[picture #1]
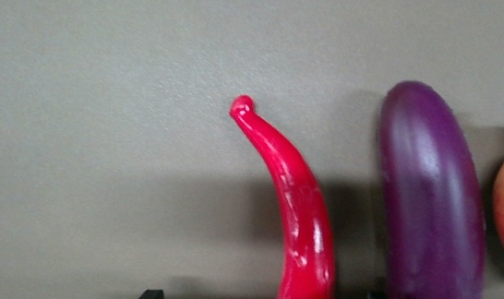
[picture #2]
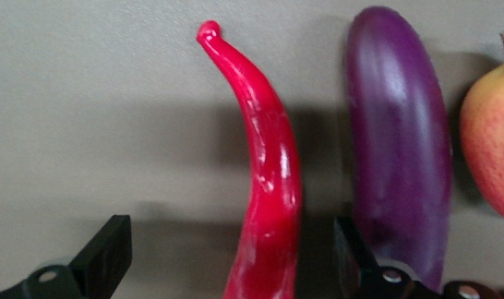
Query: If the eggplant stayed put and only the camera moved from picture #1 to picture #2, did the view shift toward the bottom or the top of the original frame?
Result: The bottom
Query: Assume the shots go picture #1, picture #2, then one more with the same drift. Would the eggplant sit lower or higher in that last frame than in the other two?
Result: Higher
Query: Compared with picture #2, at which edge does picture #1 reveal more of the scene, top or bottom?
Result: Top
